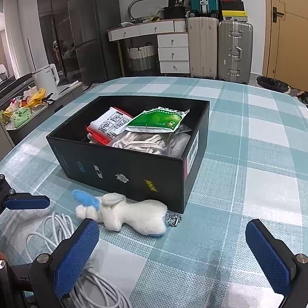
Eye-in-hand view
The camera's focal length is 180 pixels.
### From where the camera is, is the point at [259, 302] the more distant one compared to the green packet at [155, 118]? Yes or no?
no

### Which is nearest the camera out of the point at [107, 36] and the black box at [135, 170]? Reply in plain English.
The black box at [135, 170] is the nearer one.

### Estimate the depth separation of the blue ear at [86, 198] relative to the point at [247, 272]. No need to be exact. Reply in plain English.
It's 5 centimeters farther away.

